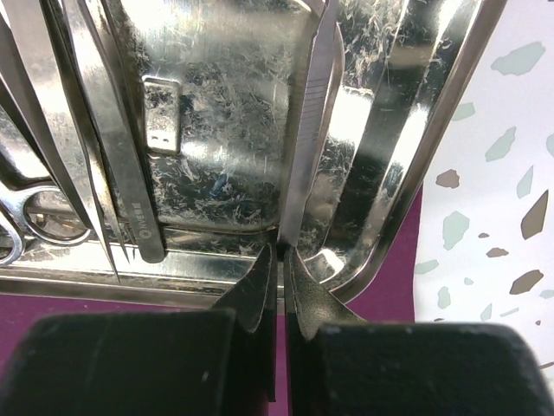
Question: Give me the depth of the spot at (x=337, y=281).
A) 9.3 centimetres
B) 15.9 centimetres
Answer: B

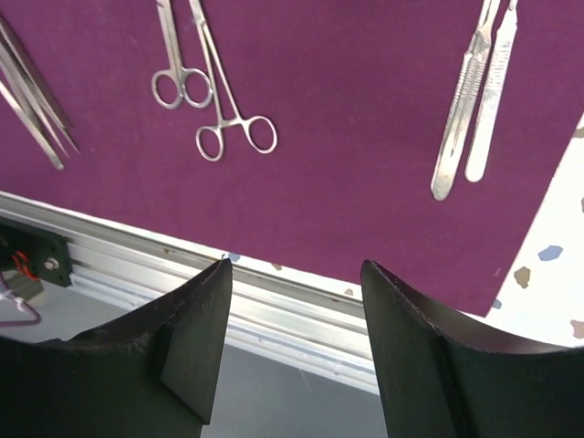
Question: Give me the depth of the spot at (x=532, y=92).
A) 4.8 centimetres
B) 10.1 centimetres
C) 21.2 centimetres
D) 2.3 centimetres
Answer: C

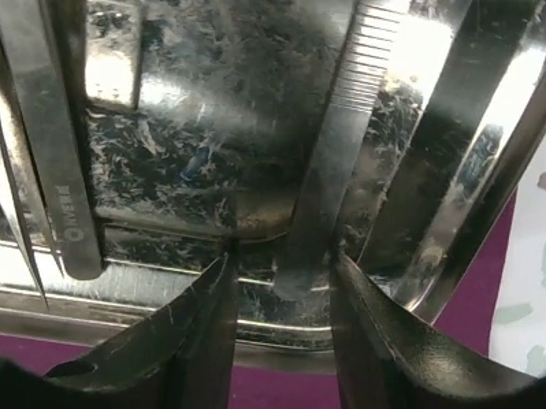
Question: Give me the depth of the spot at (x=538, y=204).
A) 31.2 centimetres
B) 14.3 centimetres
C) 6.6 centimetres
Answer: B

